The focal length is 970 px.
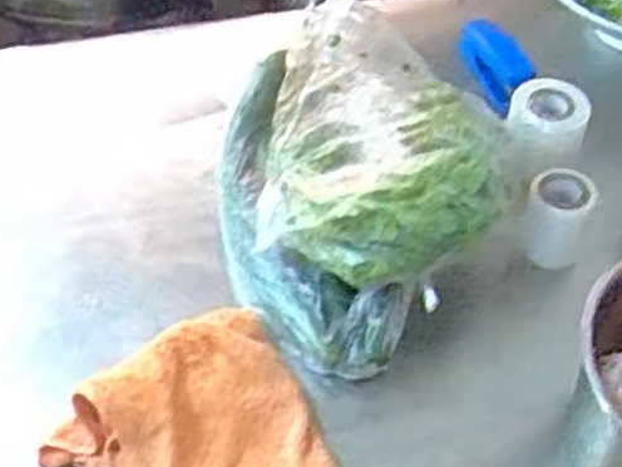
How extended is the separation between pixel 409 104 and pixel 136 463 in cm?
32.0

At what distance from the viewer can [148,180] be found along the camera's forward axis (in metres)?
0.804

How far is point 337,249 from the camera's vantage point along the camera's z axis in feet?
2.155

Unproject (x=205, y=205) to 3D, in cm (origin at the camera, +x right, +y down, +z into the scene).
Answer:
(-8.4, -2.2, 77.4)

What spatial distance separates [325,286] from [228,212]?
0.124 m

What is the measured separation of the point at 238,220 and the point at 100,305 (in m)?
0.122

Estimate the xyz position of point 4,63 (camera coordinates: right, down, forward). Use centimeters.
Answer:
(-28.6, -15.9, 92.4)

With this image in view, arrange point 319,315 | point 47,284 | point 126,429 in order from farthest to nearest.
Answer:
point 47,284 → point 319,315 → point 126,429

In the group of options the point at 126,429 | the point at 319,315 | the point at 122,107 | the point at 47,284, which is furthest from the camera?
the point at 122,107

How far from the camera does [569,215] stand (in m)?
0.715

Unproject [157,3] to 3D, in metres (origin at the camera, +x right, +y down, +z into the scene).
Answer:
(-0.259, -0.389, 1.647)

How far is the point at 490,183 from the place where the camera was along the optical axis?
65.7 cm

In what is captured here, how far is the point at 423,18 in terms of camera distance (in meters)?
1.010

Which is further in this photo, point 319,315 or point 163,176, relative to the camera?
point 163,176

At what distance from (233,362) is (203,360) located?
0.024 meters

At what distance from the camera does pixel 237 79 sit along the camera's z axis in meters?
0.837

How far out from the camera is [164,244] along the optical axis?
773mm

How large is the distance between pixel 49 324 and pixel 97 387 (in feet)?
0.447

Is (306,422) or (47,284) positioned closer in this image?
(306,422)

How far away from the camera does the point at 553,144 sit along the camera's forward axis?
0.759 m

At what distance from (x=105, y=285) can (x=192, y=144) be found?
0.140 metres

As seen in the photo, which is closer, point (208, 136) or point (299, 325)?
point (299, 325)

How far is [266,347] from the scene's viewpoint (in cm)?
68.8
